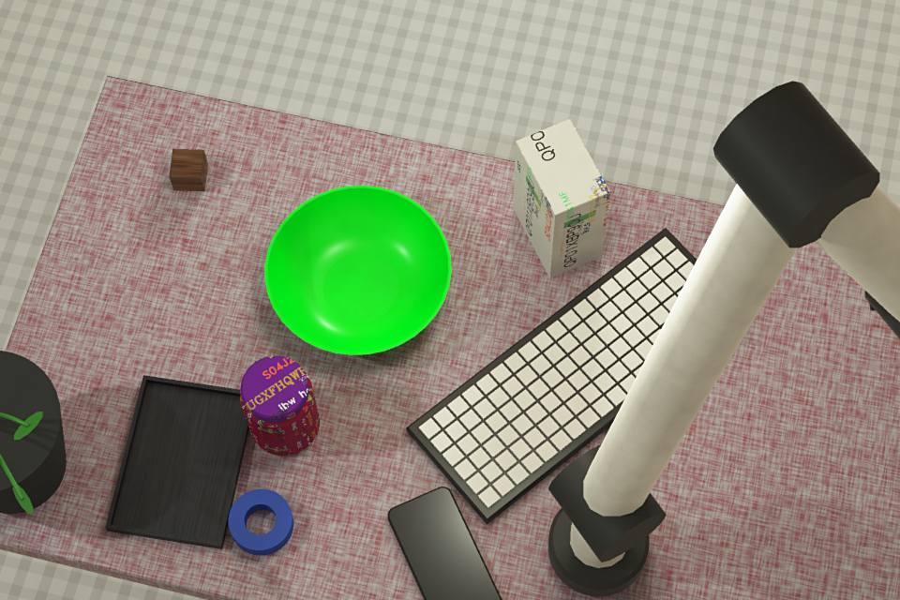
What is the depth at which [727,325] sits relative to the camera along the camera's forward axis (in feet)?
4.416

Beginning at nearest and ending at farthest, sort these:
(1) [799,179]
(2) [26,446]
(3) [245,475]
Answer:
(1) [799,179] → (2) [26,446] → (3) [245,475]

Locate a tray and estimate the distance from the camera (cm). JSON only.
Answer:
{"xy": [180, 463], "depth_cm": 187.5}

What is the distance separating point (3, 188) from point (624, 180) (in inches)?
36.14

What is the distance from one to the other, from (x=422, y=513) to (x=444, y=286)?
23.8 cm

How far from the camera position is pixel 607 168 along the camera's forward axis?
8.854ft

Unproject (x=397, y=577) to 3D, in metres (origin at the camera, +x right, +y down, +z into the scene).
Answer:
(-0.052, 0.278, 1.826)

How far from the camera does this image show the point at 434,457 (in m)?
1.862

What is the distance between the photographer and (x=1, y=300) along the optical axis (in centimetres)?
262.8

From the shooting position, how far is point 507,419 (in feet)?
6.155

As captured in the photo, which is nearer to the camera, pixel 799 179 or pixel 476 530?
pixel 799 179

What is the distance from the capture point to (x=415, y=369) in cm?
191.5

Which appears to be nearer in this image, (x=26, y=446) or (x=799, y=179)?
(x=799, y=179)

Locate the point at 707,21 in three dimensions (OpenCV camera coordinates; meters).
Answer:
(0.394, -0.427, 2.798)

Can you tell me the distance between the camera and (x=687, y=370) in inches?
55.52

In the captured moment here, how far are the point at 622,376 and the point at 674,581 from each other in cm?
21.8

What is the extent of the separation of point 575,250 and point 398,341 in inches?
8.25

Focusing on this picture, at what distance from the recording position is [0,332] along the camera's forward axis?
2.608m

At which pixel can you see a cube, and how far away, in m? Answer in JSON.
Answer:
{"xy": [188, 170], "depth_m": 1.976}
